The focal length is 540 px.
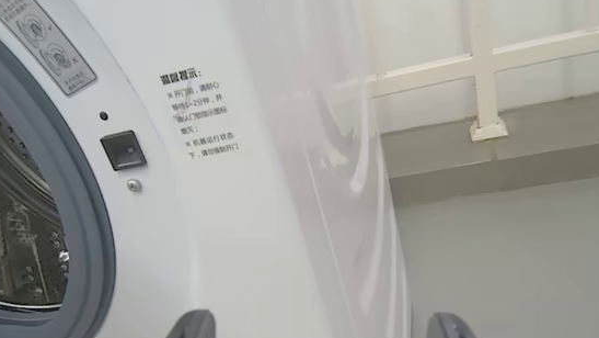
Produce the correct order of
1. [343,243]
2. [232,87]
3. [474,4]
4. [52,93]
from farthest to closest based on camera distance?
[474,4]
[343,243]
[52,93]
[232,87]

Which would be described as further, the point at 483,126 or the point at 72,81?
the point at 483,126

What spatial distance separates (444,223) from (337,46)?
58.0 cm

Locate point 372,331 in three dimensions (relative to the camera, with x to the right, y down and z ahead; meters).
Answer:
(0.060, 0.136, 0.434)

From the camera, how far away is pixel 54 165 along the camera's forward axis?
32.2 cm

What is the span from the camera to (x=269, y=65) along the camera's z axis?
283mm

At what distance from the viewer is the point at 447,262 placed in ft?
2.83

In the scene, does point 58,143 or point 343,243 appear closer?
point 58,143

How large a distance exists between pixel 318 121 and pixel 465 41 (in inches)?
29.06

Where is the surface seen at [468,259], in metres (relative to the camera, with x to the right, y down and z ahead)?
(0.270, 0.148, 0.855)

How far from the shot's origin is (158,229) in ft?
1.09

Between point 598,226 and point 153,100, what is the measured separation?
799 millimetres

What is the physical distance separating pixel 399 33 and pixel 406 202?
31.3 cm

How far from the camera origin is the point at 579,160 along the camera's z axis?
96.1cm

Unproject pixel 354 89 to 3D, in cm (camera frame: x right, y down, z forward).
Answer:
(5.1, -7.4, 53.1)

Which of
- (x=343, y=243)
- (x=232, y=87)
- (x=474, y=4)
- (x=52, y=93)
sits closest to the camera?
(x=232, y=87)

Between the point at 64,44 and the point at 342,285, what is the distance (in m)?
0.22

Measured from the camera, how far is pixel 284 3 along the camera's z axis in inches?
12.87

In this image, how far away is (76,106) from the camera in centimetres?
30.6

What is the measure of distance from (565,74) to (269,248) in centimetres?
100.9

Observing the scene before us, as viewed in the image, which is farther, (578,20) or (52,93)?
(578,20)

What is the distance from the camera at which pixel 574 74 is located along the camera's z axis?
111.1cm

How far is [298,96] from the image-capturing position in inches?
12.74
